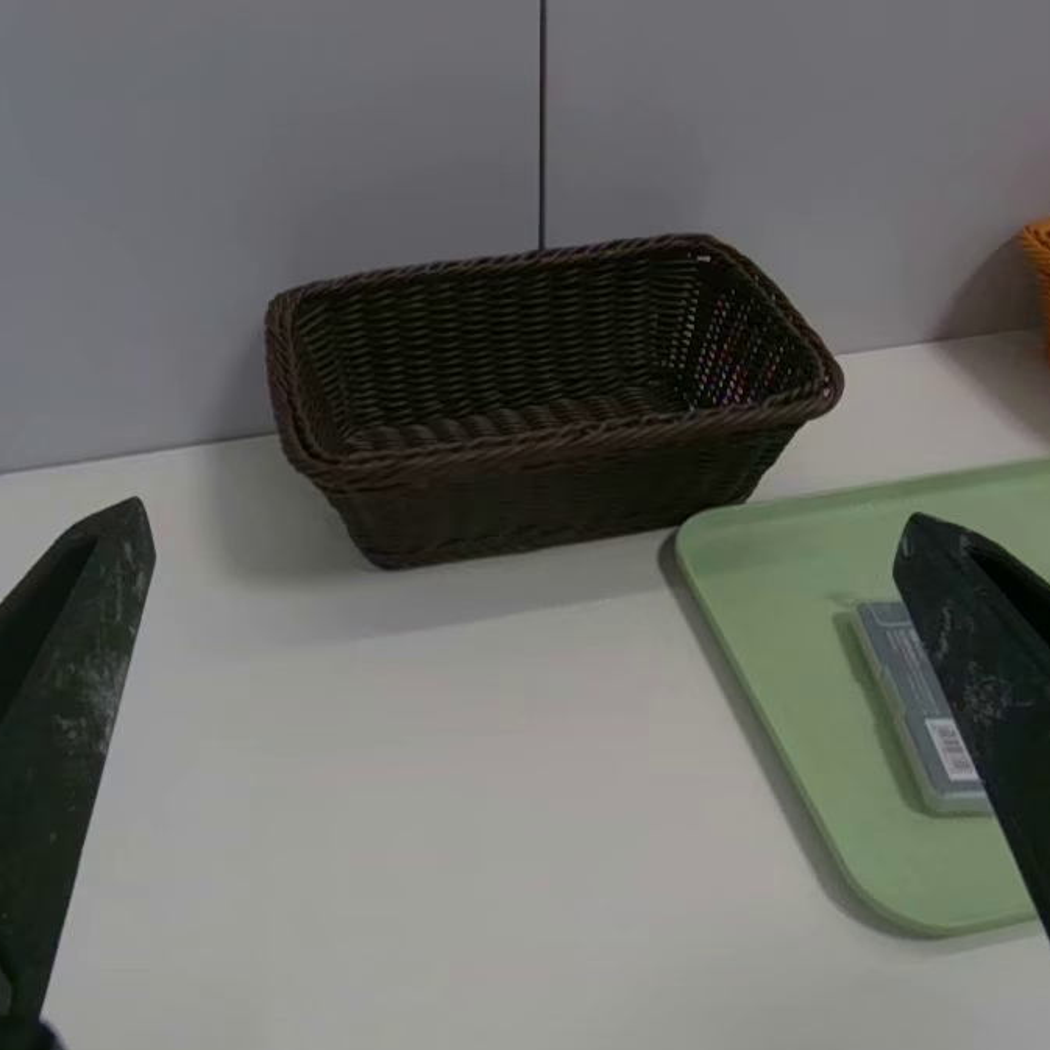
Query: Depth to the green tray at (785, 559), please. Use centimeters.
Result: About 56.0 cm
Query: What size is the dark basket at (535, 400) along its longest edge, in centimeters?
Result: About 29.4 cm
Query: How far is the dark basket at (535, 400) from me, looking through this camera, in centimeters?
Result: About 67.7 cm
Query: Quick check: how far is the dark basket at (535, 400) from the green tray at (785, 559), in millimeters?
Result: About 205 mm
